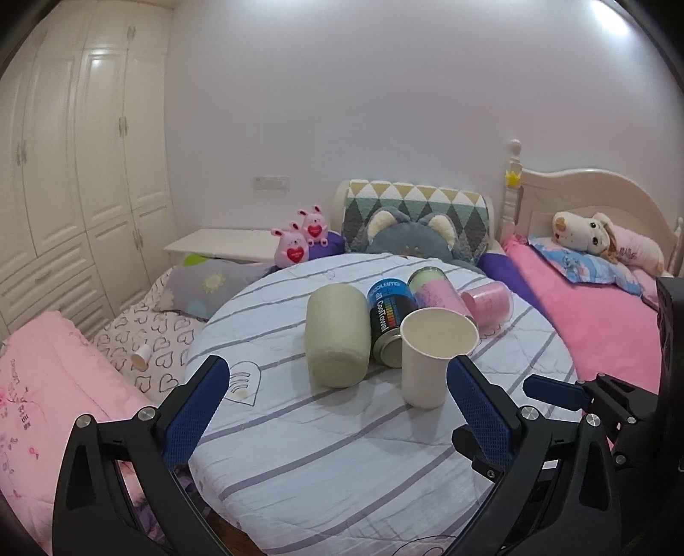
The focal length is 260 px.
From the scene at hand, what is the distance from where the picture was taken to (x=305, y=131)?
47.93 inches

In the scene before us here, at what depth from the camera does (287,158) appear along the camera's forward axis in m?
1.317

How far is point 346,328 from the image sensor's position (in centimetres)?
26.5

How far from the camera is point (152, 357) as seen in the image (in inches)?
32.44

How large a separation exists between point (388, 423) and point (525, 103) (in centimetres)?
142.5

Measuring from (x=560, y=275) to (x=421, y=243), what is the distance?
0.610 meters

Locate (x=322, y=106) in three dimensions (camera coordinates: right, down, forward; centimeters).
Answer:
(-7.3, -88.9, 113.0)

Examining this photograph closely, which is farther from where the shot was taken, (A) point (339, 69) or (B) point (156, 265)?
(B) point (156, 265)

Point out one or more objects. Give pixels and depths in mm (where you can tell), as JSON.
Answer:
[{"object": "striped tabletop", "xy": [325, 462], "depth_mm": 187}, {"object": "white cup", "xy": [434, 357]}]

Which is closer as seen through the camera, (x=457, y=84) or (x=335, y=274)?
(x=335, y=274)

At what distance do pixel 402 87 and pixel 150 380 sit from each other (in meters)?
1.626

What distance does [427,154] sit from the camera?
109.9cm

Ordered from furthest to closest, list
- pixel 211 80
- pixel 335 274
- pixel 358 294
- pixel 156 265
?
pixel 156 265, pixel 211 80, pixel 335 274, pixel 358 294

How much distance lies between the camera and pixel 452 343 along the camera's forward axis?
238 millimetres

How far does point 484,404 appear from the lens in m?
0.073

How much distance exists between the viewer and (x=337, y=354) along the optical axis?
0.242m

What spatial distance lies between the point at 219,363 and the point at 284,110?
4.818ft

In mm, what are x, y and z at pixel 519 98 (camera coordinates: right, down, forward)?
(870, -870, 794)
